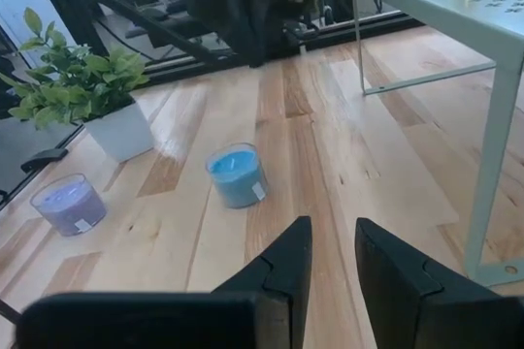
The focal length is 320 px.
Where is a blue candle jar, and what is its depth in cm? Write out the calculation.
Pixel: (233, 165)
Edges: (214, 183), (261, 168)
Span in pixels = sqrt((261 - 214)^2 + (183 - 168)^2) = 49 px
Actual span ≈ 4.5 cm
Depth = focal length * actual span / span in pixels = 320 * 4.5 / 49 = 29.4 cm
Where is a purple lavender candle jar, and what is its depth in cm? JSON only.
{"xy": [67, 203], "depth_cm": 31.2}
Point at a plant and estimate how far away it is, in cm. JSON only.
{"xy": [74, 96], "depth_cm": 33.2}
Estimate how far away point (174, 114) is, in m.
0.53
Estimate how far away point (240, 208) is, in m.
0.31
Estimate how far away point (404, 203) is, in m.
0.27
